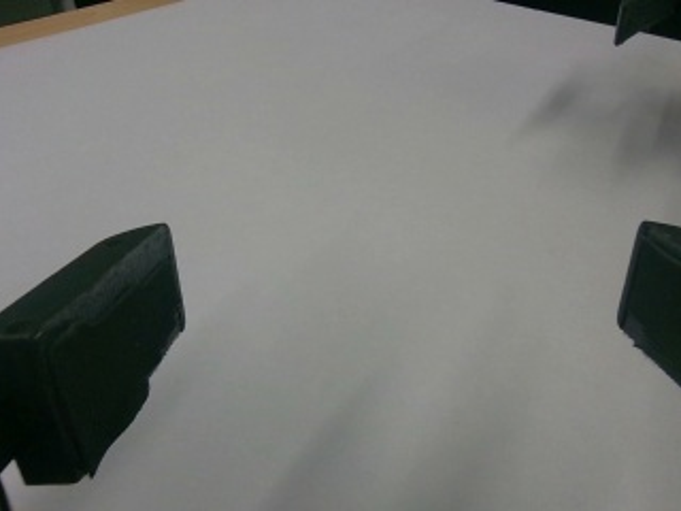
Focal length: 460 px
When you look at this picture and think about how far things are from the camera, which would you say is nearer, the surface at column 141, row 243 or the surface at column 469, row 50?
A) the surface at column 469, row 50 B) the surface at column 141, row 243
B

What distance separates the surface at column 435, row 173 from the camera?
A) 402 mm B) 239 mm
B

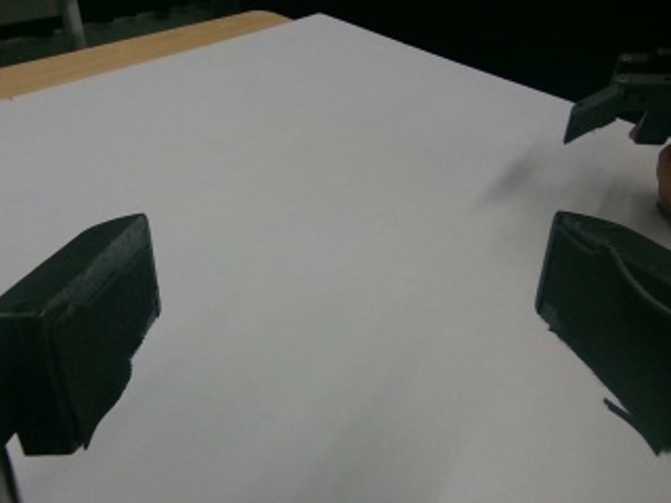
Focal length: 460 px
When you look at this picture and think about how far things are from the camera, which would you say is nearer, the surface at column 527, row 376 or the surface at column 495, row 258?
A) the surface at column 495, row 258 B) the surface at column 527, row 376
B

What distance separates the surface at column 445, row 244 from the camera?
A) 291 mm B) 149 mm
A

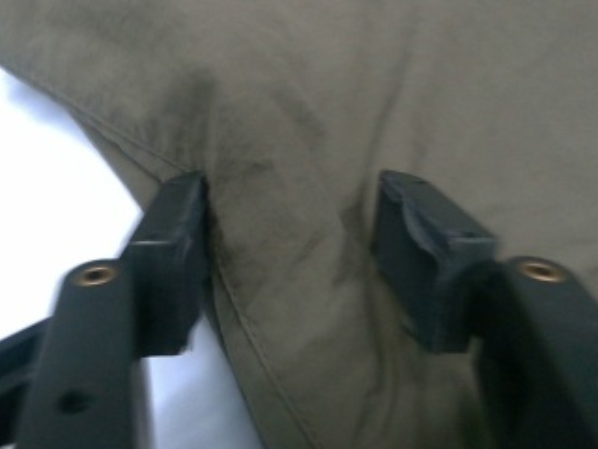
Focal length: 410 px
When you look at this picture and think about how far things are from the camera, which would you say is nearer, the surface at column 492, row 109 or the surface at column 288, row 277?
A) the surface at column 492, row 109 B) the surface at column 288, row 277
B

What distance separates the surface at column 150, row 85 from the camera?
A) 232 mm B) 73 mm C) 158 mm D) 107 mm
D

